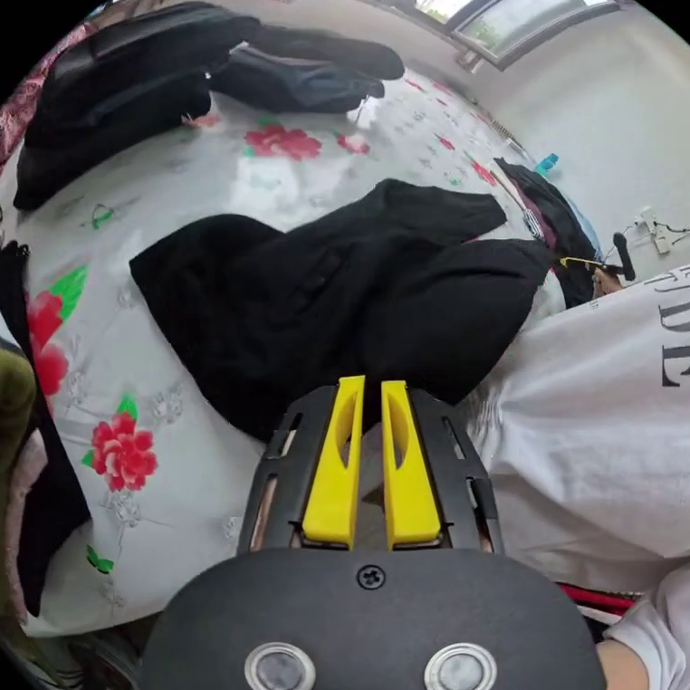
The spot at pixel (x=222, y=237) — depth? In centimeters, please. 26.0 cm
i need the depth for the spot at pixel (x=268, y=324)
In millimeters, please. 257 mm
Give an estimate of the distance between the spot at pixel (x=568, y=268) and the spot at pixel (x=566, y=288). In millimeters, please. 86 mm
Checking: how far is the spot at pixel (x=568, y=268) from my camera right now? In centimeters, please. 70.1 cm
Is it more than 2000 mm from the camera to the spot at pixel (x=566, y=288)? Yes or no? no
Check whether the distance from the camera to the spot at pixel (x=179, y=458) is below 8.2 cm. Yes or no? no
